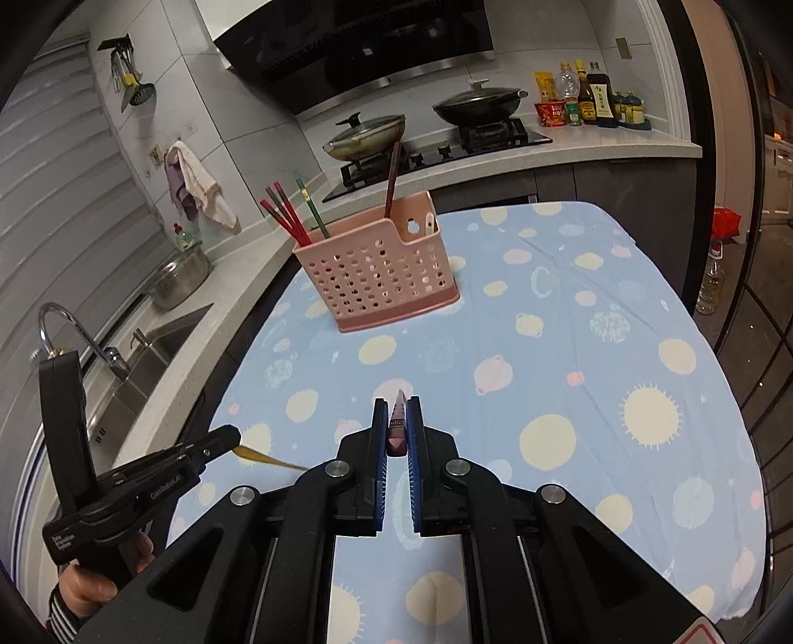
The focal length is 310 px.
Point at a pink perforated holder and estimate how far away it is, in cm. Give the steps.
Position in the image: (375, 273)
Edges: (315, 287), (443, 245)
Apparent size = sqrt((443 - 315)**2 + (287 - 245)**2) = 135 px
True size ~ 17.7 cm
Distance from the camera = focal length * true size / apparent size = 310 * 17.7 / 135 = 40.6 cm
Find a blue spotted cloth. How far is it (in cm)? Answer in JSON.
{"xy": [568, 367], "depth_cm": 27.6}
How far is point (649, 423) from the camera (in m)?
0.20
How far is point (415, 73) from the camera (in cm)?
89.5
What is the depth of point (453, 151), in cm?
87.4
